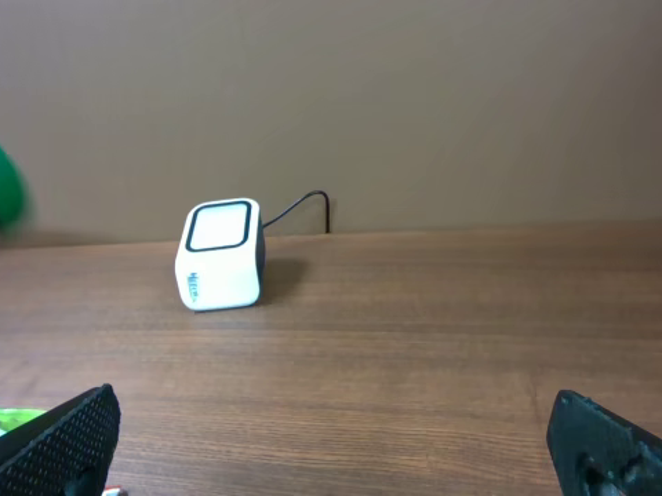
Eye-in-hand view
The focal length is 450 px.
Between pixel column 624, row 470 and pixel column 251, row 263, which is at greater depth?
pixel column 251, row 263
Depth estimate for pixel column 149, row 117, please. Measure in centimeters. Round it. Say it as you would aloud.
sixty-two centimetres
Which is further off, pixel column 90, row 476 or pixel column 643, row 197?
pixel column 643, row 197
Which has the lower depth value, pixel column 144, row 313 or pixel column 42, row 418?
pixel column 42, row 418
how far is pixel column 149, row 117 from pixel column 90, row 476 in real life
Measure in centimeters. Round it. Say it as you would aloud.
sixty-one centimetres
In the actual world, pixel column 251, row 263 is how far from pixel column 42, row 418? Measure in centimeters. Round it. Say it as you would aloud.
forty-one centimetres
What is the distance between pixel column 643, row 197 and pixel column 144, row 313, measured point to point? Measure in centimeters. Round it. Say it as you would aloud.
sixty-three centimetres
